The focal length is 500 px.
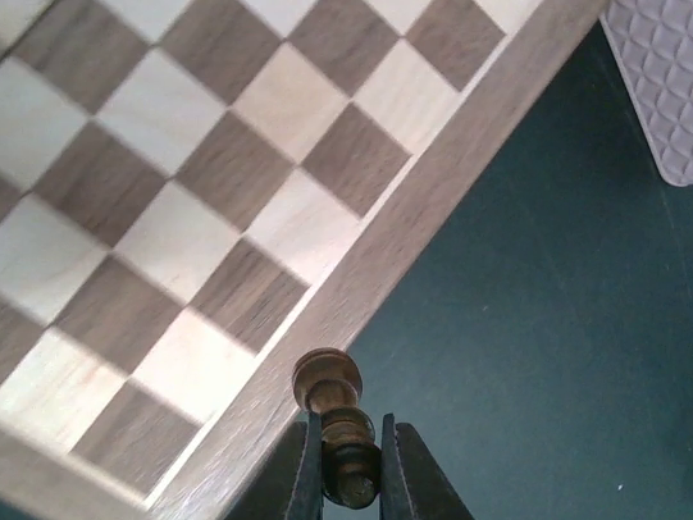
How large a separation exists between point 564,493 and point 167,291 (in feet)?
0.687

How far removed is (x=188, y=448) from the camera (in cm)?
17.2

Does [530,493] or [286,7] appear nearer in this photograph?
[286,7]

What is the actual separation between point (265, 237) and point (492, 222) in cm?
10.5

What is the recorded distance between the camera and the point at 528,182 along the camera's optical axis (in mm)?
227

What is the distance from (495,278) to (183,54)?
153mm

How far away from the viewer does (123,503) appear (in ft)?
0.552

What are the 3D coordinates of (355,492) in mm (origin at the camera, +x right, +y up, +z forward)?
(1, -38, 80)

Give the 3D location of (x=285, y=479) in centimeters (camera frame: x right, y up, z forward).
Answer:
(-0.8, -3.0, 6.7)

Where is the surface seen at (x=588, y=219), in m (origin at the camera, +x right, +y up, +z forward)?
(0.114, 0.019, 0.235)

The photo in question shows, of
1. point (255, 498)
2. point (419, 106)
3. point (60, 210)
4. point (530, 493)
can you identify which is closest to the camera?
point (255, 498)

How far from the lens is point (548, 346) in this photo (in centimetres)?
23.4

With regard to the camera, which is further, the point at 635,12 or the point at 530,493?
the point at 530,493

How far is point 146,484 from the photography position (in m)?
0.170

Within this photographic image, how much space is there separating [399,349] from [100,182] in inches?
5.15

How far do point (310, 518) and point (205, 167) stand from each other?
0.128 meters

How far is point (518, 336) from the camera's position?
0.229 meters

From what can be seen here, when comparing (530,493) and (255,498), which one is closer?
(255,498)

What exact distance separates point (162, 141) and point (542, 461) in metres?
0.217

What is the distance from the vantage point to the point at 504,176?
223mm

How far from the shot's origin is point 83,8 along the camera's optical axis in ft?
0.515

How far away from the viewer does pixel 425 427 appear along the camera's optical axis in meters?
0.221

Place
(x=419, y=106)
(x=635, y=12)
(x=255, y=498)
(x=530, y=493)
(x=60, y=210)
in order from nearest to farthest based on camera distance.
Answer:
(x=255, y=498)
(x=60, y=210)
(x=419, y=106)
(x=635, y=12)
(x=530, y=493)
